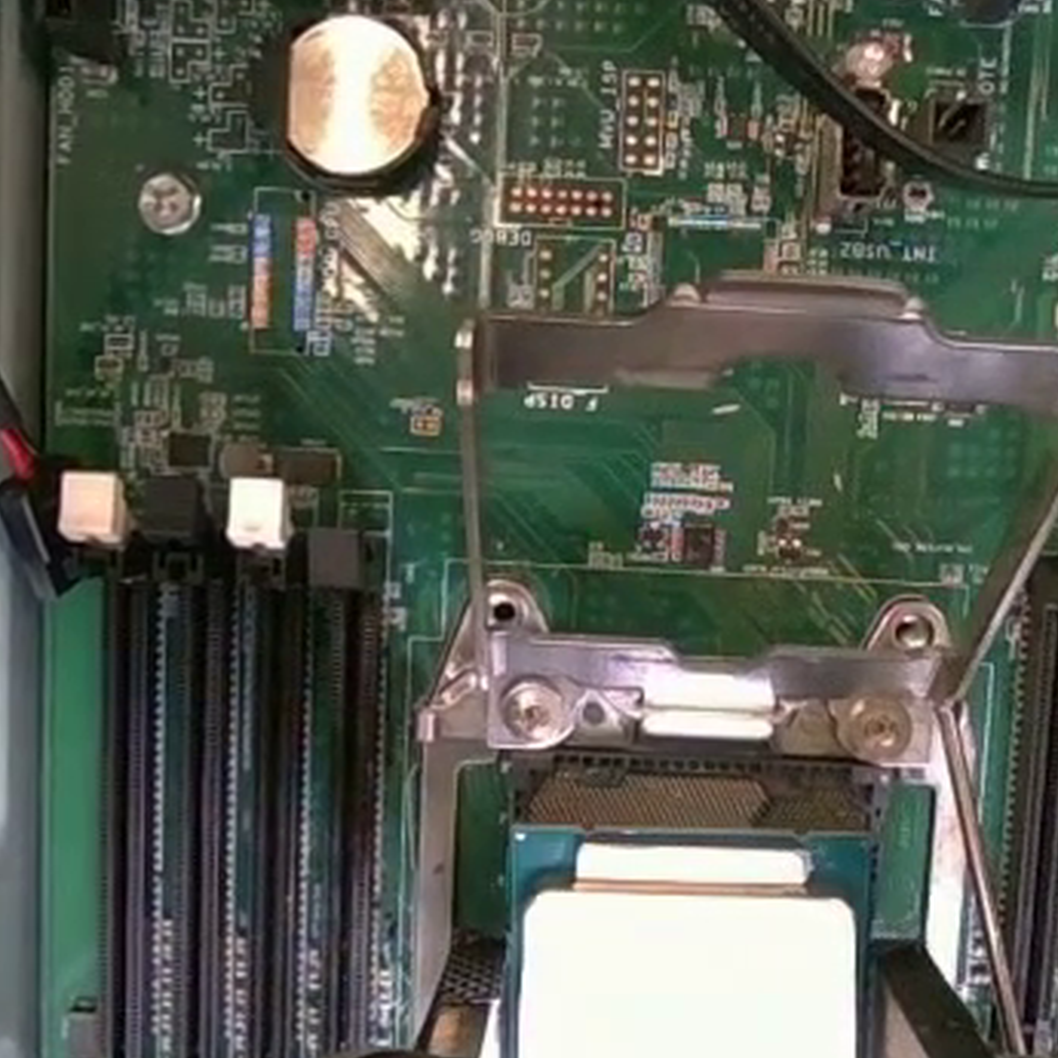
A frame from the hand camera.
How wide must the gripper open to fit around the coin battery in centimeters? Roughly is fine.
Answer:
Around 2 cm.
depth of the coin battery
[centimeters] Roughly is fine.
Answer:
Around 15 cm.
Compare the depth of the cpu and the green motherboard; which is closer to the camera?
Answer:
The cpu.
